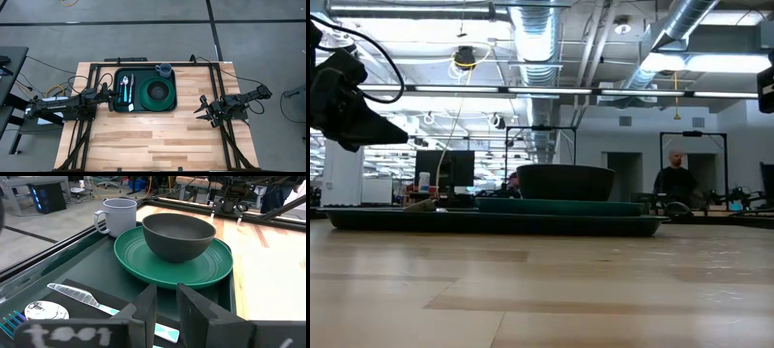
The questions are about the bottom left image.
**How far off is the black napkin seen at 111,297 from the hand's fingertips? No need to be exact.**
Estimated at 173 mm.

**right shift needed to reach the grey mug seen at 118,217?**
nope

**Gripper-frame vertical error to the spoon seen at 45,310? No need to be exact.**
80 mm down relative to the gripper axis.

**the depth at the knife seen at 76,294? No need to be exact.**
Around 252 mm.

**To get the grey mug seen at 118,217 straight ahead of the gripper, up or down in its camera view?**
The gripper should go up.

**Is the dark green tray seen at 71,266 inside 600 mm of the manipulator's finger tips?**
yep

